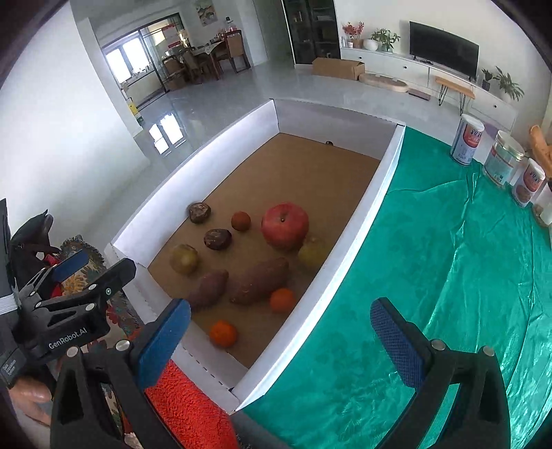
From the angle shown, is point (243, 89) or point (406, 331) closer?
point (406, 331)

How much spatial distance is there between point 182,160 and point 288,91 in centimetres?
140.2

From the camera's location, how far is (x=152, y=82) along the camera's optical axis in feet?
10.812

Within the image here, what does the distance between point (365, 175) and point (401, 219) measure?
0.373 ft

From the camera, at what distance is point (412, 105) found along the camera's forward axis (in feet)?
4.936

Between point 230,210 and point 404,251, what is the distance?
0.308m

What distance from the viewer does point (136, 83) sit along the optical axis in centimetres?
302.7

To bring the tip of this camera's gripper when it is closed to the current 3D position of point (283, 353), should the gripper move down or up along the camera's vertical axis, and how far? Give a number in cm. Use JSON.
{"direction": "down", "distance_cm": 6.0}

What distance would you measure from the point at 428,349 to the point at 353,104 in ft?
6.837

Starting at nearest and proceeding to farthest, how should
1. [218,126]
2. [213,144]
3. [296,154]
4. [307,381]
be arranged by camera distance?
[307,381], [213,144], [296,154], [218,126]

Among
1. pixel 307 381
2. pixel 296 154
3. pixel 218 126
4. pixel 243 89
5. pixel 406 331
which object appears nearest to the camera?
pixel 406 331

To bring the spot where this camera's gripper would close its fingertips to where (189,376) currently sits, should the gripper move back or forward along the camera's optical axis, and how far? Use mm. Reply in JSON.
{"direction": "forward", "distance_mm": 23}

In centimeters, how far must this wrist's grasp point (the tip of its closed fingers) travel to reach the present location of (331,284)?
7.5

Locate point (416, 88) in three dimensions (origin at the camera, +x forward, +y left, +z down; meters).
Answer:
(1.660, -1.637, -1.777)

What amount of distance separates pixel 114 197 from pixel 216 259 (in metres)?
1.829

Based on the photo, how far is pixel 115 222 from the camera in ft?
4.278

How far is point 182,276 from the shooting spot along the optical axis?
12.93 inches

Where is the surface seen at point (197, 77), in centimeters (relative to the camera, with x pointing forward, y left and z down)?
(320.1, 167.0, -326.8)

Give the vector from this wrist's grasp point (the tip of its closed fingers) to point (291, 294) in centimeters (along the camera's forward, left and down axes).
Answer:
(13.2, -1.4, 3.5)

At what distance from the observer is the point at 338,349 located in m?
0.235

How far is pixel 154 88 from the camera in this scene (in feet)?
11.303

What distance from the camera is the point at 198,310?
0.286 meters

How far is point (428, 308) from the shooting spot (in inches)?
9.13

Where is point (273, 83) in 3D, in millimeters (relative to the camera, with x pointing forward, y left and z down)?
(2235, 75, -2010)

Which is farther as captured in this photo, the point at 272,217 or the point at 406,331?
the point at 272,217

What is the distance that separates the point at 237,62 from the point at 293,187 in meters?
4.214
